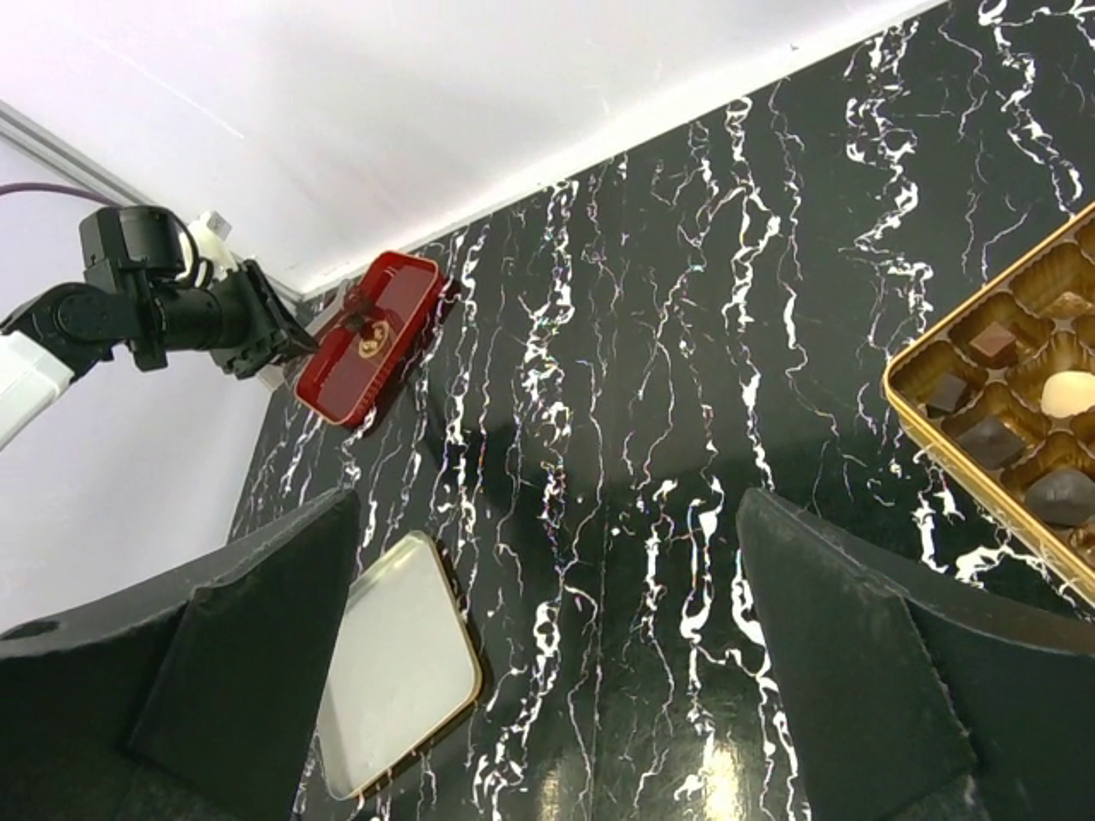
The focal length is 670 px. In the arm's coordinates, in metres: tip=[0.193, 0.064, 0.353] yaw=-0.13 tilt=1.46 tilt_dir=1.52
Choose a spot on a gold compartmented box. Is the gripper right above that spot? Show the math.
Gold compartmented box: pixel (970, 377)
Where the gripper would land: (887, 708)
Error right in the image ≈ 0.101 m
Error up in the image ≈ 0.174 m
Image right, in the arm's axes = (cos(yaw), sin(yaw)) = (cos(-0.13), sin(-0.13)) = (0.992, -0.130)
Image up, in the arm's axes = (-sin(yaw), cos(yaw)) = (0.130, 0.992)
Move = error right × image right + error up × image up = 0.101 × (0.992, -0.130) + 0.174 × (0.130, 0.992) = (0.123, 0.159) m
Goal = tip + move = (0.193, 0.064) + (0.123, 0.159) = (0.316, 0.223) m
Distance to move = √(0.123² + 0.159²) = 0.201 m
Lined up (within 0.02 m)? 0.201 ≥ 0.02, so no
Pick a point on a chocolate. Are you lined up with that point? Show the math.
Chocolate: pixel (1063, 496)
Where the gripper would land: (887, 708)
Error right in the image ≈ 0.120 m
Error up in the image ≈ 0.088 m
Image right, in the arm's axes = (cos(yaw), sin(yaw)) = (cos(-0.13), sin(-0.13)) = (0.992, -0.130)
Image up, in the arm's axes = (-sin(yaw), cos(yaw)) = (0.130, 0.992)
Move = error right × image right + error up × image up = 0.120 × (0.992, -0.130) + 0.088 × (0.130, 0.992) = (0.130, 0.072) m
Goal = tip + move = (0.193, 0.064) + (0.130, 0.072) = (0.323, 0.136) m
Distance to move = √(0.130² + 0.072²) = 0.149 m
Lined up (within 0.02 m)? 0.149 ≥ 0.02, so no
